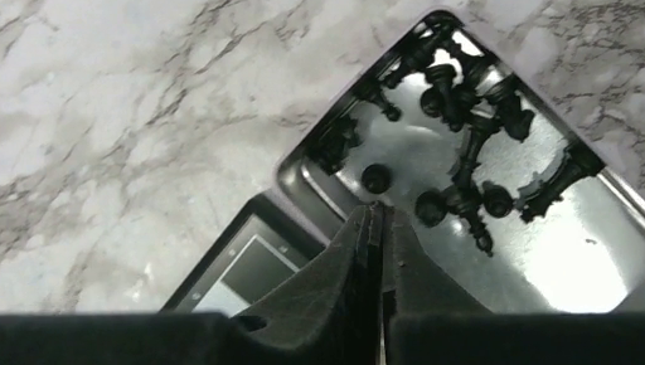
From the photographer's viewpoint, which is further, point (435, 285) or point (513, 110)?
point (513, 110)

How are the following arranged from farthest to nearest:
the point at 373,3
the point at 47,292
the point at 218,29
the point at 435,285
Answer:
the point at 47,292 → the point at 218,29 → the point at 373,3 → the point at 435,285

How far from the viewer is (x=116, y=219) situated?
333mm

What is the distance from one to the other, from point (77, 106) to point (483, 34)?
229 mm

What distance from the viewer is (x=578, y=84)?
0.861 feet

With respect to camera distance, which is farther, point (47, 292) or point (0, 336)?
point (47, 292)

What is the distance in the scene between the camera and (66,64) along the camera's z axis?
12.85 inches

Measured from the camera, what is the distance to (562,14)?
259mm

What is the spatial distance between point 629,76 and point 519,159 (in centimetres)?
7.0

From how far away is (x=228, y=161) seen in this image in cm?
31.2

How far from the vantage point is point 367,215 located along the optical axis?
5.32 inches

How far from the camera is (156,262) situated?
331 millimetres

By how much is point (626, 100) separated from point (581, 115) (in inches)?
0.94

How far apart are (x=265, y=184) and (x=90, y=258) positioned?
11.5cm

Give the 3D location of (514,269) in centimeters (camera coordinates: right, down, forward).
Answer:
(10.2, 4.7, 28.2)

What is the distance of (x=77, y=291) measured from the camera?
0.345 m

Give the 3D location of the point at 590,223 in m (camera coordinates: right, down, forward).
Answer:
(0.139, 0.022, 0.269)

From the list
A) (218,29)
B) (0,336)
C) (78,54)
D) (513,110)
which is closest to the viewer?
(0,336)

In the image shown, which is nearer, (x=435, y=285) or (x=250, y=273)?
(x=435, y=285)

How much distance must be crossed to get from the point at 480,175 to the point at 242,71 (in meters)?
0.140

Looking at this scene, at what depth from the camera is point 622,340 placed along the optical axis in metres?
0.031

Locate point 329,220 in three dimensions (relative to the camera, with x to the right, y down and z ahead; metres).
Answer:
(0.005, 0.021, 0.302)

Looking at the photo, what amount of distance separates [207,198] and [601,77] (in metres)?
0.222
